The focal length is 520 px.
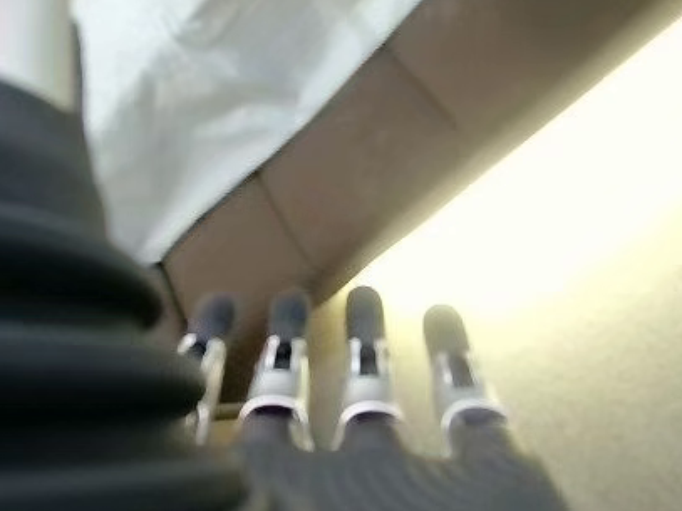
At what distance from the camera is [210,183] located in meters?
0.613

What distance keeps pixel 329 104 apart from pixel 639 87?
1.031 ft

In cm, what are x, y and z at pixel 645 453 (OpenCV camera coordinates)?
(28.8, 18.6, 54.2)

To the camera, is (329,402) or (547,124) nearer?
(547,124)

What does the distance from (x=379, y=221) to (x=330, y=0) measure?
221mm

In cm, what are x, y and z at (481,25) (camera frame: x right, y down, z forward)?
(13.0, -21.6, 49.7)

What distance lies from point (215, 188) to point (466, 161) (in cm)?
29.1

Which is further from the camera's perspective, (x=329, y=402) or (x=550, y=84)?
(x=329, y=402)

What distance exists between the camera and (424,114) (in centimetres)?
51.5

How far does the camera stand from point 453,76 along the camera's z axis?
1.660ft

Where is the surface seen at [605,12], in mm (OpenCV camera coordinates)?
(220, -205, 456)

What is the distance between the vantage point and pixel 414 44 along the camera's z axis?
527 mm

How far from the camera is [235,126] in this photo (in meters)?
0.566

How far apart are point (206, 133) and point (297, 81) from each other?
0.379ft

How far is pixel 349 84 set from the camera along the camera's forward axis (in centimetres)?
55.8

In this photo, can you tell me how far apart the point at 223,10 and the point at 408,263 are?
0.343m

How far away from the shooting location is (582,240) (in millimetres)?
610

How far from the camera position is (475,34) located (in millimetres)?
500

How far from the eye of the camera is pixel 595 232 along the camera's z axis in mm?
605

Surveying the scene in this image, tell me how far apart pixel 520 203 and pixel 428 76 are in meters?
0.216
